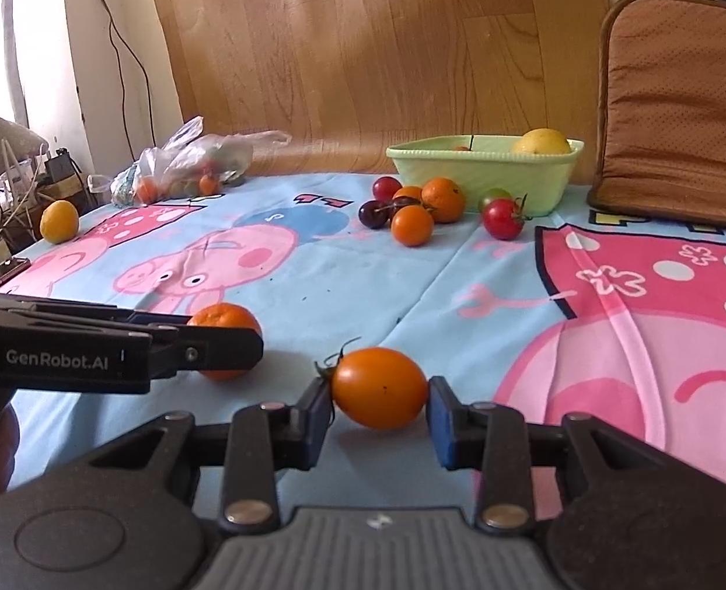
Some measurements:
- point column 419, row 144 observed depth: 0.440m
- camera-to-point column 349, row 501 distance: 0.134m
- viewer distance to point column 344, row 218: 0.387m
